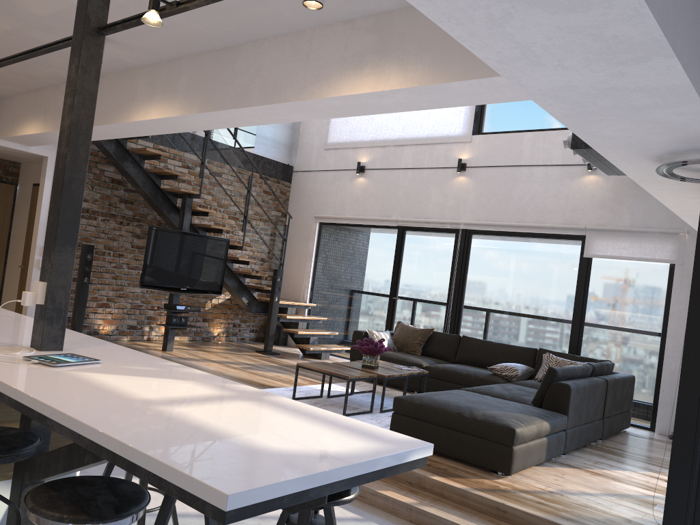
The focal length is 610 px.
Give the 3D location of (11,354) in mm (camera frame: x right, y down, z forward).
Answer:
(-1357, 332, 2433)

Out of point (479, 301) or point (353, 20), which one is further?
point (479, 301)

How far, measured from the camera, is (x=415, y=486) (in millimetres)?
3917

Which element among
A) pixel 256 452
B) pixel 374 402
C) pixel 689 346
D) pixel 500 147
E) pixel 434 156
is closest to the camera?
pixel 256 452

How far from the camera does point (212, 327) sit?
9.12 meters

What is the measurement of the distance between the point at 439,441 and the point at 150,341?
5.22 m

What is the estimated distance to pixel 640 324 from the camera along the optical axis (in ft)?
21.8

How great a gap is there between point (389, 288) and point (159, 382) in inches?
260

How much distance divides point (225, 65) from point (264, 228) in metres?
4.38

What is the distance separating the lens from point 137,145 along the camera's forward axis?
792 cm

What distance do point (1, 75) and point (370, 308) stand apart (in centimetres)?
539

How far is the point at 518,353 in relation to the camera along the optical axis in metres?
6.87

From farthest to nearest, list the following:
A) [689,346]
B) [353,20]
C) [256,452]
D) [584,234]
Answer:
[584,234]
[353,20]
[689,346]
[256,452]

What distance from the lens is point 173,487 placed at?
1.38 metres

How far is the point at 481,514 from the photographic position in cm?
360

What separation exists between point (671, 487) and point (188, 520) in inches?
98.9

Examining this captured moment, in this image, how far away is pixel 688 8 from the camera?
207cm

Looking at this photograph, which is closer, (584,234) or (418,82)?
(418,82)

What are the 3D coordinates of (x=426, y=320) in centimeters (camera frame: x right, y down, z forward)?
(105, 67, 834)

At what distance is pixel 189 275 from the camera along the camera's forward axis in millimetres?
7591

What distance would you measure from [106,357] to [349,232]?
681 cm

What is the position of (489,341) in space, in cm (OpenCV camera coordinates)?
(164, 82, 717)

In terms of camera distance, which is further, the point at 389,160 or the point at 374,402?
the point at 389,160
